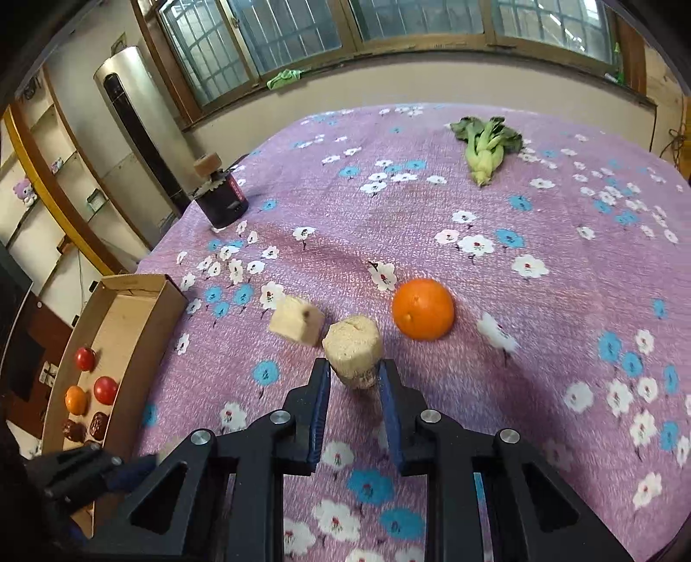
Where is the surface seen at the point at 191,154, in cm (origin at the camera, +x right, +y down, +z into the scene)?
(-113.0, -100.6, 140.8)

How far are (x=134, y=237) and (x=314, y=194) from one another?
1.986 m

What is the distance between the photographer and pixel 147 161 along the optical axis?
3.835ft

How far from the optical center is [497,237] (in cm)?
17.7

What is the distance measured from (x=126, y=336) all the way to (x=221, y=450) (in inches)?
10.59

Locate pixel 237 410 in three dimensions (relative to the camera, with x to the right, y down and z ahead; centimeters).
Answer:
(-7.4, 7.2, 15.0)

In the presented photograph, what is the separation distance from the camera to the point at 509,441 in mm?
62

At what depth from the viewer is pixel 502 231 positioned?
18.0 centimetres

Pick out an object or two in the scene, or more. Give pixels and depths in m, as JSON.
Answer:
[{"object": "dark jar", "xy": [222, 199], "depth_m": 0.276}]

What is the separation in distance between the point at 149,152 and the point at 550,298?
1.967 metres

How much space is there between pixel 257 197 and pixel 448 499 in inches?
14.26

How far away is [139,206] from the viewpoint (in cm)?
141.1

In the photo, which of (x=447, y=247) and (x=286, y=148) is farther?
(x=286, y=148)

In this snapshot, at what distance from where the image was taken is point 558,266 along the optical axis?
0.483 ft

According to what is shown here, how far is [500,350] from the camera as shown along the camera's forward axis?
4.47 inches

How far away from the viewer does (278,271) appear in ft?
0.680

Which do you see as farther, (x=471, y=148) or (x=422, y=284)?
(x=471, y=148)

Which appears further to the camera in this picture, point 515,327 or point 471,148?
point 471,148
